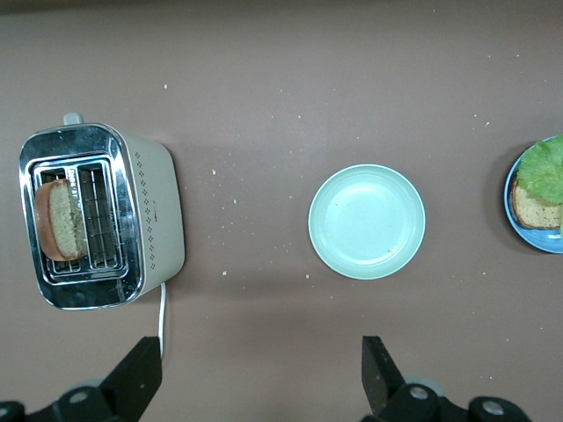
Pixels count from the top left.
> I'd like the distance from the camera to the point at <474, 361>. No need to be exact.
About 24 in from the camera.
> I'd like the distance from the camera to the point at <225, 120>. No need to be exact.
About 24 in from the camera.
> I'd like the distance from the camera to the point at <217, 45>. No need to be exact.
About 24 in from the camera.
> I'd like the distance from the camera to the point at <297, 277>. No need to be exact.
About 24 in from the camera.
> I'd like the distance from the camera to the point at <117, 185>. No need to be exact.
About 17 in from the camera.
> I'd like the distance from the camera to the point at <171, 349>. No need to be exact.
About 25 in from the camera.
